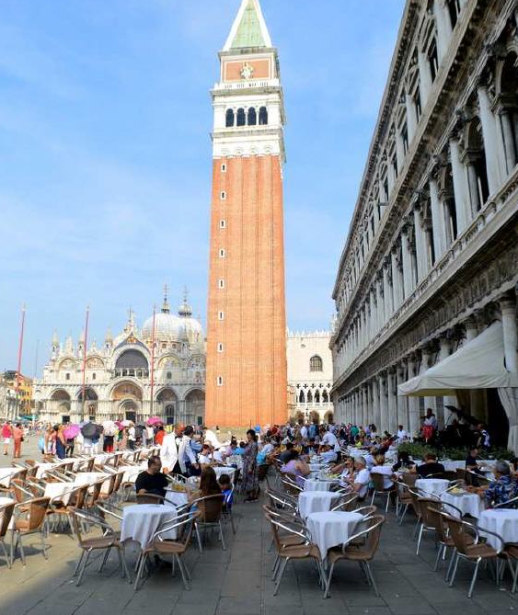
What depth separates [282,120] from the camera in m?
62.5

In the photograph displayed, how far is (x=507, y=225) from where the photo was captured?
10.8 metres

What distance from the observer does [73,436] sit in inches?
746

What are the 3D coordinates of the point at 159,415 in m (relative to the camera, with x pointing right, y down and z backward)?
(-14.08, 15.24, -76.89)

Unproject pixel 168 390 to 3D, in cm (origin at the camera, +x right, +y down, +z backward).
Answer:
(-1295, 1189, -7798)

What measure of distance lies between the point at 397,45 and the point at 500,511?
62.9 ft

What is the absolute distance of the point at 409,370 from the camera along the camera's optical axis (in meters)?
20.4

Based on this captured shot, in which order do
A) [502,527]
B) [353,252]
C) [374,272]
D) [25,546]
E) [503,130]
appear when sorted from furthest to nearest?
1. [353,252]
2. [374,272]
3. [503,130]
4. [25,546]
5. [502,527]

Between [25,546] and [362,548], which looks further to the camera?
[25,546]

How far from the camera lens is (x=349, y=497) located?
7.98m

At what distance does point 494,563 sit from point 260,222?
5046cm

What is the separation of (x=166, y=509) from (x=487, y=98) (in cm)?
1179

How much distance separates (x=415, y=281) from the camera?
66.5ft

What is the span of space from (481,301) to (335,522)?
8.59 metres

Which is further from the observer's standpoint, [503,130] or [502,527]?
[503,130]

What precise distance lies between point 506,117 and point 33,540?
500 inches

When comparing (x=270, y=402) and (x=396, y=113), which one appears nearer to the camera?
(x=396, y=113)

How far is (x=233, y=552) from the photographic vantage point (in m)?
7.67

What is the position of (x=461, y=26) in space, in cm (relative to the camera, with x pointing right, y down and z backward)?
(486, -676, -1317)

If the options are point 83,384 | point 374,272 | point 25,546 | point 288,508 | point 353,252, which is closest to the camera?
point 25,546

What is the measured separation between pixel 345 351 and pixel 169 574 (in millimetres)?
39527

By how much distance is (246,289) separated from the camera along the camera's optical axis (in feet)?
179

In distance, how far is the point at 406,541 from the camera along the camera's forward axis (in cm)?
812
